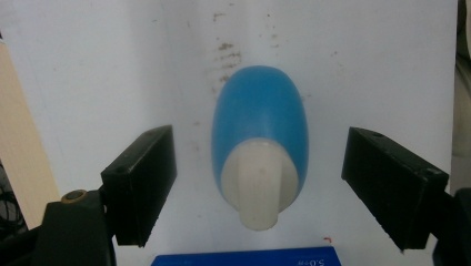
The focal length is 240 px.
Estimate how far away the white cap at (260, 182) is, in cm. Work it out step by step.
True size ≈ 3.3 cm
Edges: (235, 146), (280, 210)
Size in the image = √((280 − 235)² + (210 − 146)²) = 78 px
Distance from the camera = focal length × true size / size in the image = 240 × 3.3 / 78 = 10.2 cm
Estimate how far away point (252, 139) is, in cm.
10.9
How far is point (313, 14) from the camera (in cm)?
25.3
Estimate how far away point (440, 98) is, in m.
0.26
